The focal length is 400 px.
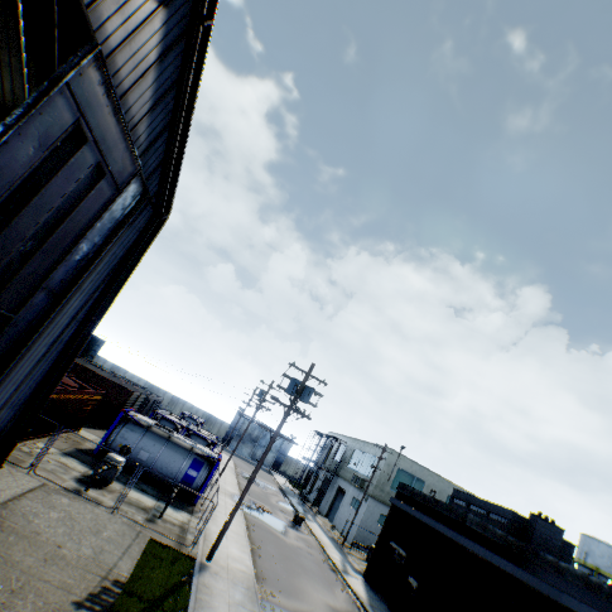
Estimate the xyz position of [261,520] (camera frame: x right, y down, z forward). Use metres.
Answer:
(-3.23, 16.83, 32.17)

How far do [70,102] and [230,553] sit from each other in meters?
20.5

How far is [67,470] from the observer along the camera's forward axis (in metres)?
21.0

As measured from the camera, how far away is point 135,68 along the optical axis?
1039cm

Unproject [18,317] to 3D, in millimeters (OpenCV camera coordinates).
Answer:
(-7814, 317, 11990)

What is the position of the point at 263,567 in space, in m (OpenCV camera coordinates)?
(-2.12, 13.92, 21.85)

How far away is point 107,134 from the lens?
417 inches

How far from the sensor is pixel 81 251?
1302 centimetres

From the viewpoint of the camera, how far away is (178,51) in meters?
11.6

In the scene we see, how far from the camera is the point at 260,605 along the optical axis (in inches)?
674

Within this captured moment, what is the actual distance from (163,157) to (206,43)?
3.97 m

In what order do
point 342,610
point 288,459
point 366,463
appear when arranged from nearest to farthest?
point 342,610
point 366,463
point 288,459

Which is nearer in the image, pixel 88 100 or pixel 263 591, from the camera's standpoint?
pixel 88 100

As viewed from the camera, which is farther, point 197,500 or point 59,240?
point 197,500

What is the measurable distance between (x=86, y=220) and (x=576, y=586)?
26215 millimetres

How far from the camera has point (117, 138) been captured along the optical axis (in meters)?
11.1

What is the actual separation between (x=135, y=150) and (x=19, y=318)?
569 cm

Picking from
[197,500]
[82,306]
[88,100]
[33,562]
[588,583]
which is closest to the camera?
[88,100]

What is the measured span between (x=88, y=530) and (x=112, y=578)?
2.85m

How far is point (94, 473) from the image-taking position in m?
21.4

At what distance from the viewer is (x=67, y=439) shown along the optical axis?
86.2 feet

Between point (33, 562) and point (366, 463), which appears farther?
point (366, 463)

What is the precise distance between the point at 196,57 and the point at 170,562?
18071 mm
